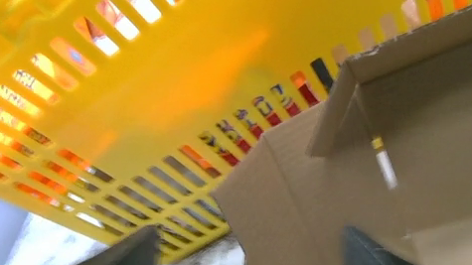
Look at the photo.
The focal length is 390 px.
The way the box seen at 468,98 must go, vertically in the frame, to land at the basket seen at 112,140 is down.
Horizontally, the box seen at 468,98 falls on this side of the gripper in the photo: right
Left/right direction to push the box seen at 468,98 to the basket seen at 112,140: left.
